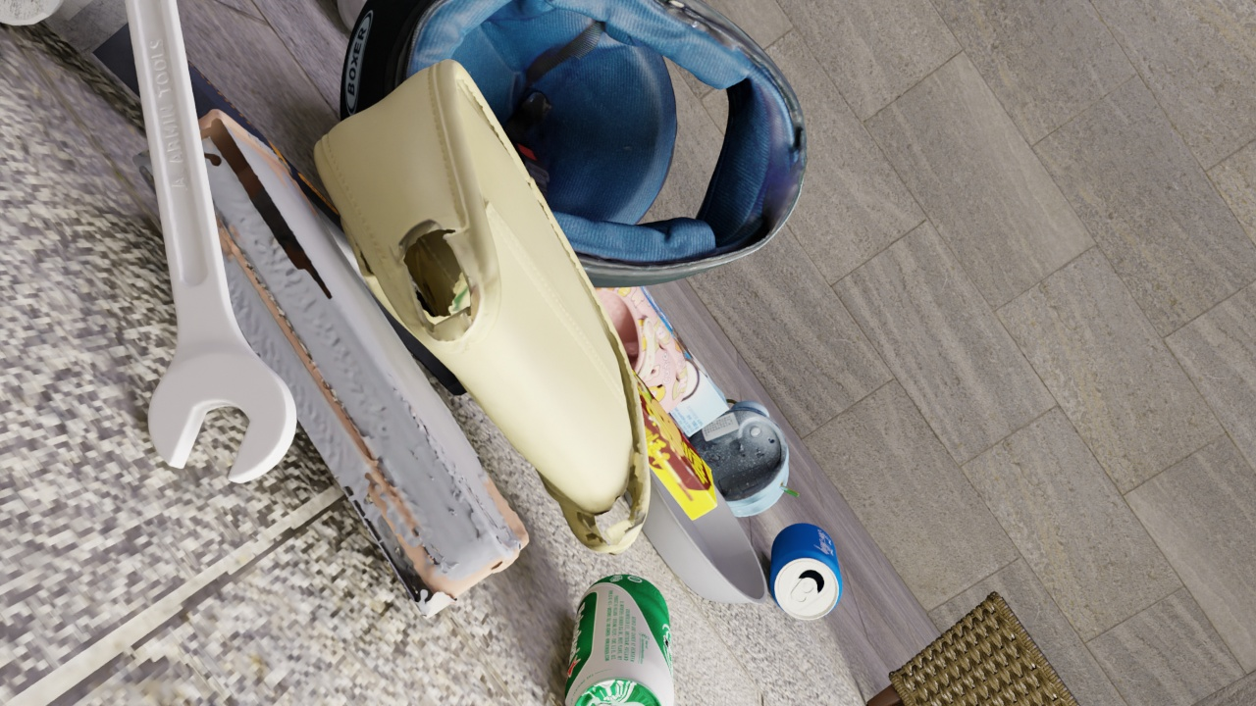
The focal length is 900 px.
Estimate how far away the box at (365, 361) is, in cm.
37.0
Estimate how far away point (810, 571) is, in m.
1.01
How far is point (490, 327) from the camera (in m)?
0.43
